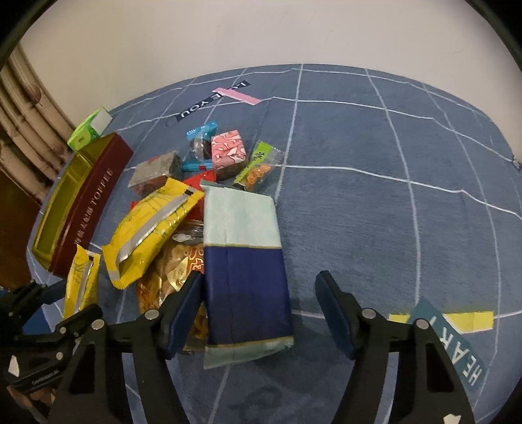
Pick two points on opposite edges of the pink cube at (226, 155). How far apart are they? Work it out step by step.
Actual span ≈ 3.2 cm
Edge pixels: (212, 159), (245, 150)
Span in the image = √((245 - 212)² + (159 - 150)²) = 34 px
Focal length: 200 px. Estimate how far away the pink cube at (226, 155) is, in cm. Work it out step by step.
Distance from the camera = focal length · actual span / span in the image = 200 · 3.2 / 34 = 18.8 cm
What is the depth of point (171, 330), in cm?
6.5
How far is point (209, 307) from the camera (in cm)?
10.2
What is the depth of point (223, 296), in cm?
10.6
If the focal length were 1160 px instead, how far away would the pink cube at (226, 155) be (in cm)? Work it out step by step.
Distance from the camera = focal length · actual span / span in the image = 1160 · 3.2 / 34 = 109.2 cm
